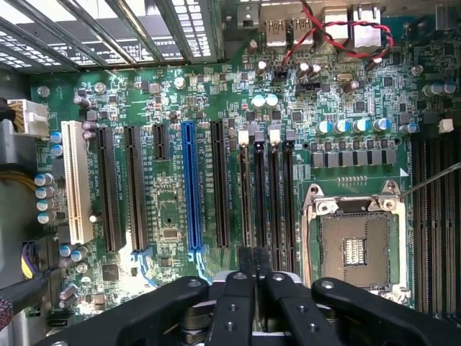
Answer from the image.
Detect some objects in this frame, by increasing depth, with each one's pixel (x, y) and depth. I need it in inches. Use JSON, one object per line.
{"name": "silver cylindrical capacitor", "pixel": [261, 66], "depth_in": 7.6}
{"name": "white PCI slot", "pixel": [75, 147], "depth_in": 7.7}
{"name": "silver cylindrical capacitor", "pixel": [351, 86], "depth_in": 7.7}
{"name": "silver cylindrical capacitor", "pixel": [433, 89], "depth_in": 7.8}
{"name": "silver cylindrical capacitor", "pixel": [380, 125], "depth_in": 7.8}
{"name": "silver cylindrical capacitor", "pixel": [361, 125], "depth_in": 7.9}
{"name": "black memory slot", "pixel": [288, 150], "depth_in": 7.9}
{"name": "silver cylindrical capacitor", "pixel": [82, 101], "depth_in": 7.9}
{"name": "silver cylindrical capacitor", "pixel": [41, 192], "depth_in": 8.0}
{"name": "silver cylindrical capacitor", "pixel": [46, 205], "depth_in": 8.0}
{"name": "black expansion slot", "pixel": [132, 144], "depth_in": 8.0}
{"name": "silver cylindrical capacitor", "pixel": [46, 217], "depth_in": 8.0}
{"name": "black expansion slot", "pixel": [107, 178], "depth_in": 8.0}
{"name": "black memory slot", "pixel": [244, 153], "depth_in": 8.0}
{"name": "silver cylindrical capacitor", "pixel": [45, 179], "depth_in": 8.0}
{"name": "blue expansion slot", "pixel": [194, 230], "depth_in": 8.1}
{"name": "silver cylindrical capacitor", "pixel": [63, 304], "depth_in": 8.1}
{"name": "black expansion slot", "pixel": [217, 138], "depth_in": 8.1}
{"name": "silver cylindrical capacitor", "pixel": [79, 254], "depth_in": 8.2}
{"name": "silver cylindrical capacitor", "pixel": [70, 290], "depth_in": 8.3}

